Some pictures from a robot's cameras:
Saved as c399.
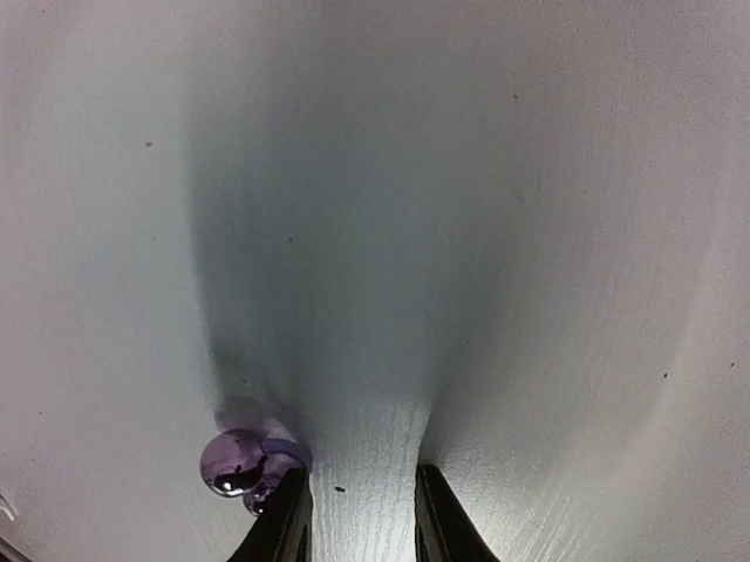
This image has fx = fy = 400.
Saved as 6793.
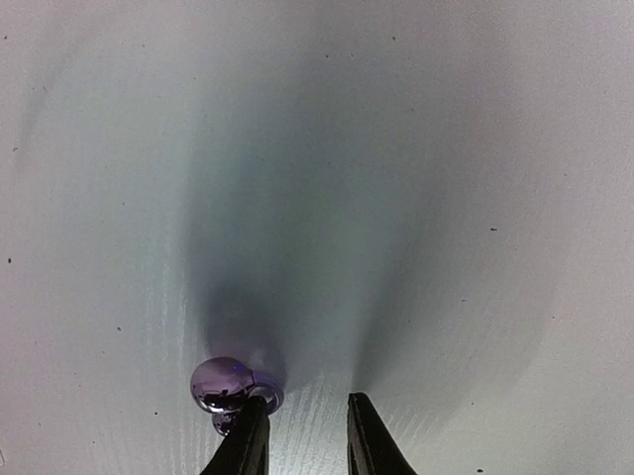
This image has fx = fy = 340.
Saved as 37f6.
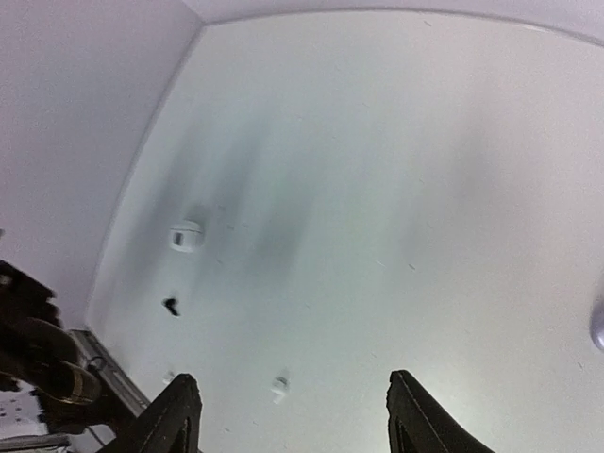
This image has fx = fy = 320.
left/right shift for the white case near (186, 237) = left by 15.2 cm
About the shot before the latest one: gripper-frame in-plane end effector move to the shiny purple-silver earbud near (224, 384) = left by 2.4 cm, up by 1.2 cm
